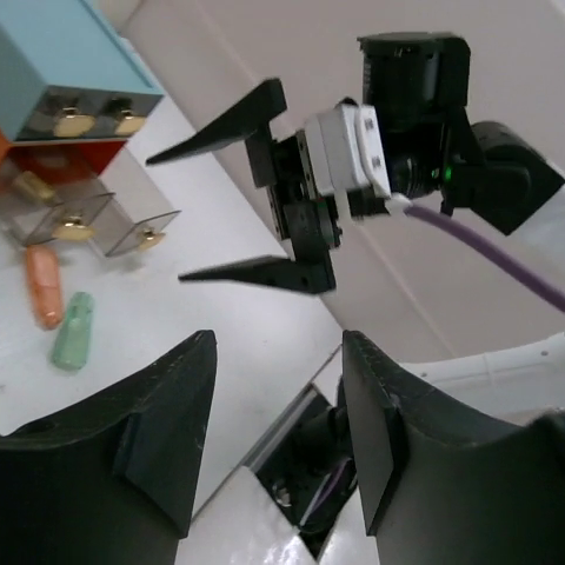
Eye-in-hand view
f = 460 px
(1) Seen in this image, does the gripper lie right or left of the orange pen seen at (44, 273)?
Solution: right
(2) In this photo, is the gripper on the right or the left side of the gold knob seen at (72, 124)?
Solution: right
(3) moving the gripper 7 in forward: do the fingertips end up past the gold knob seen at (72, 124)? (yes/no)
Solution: no
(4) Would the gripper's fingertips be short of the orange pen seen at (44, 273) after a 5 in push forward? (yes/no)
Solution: yes
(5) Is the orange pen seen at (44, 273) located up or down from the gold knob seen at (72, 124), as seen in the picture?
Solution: down
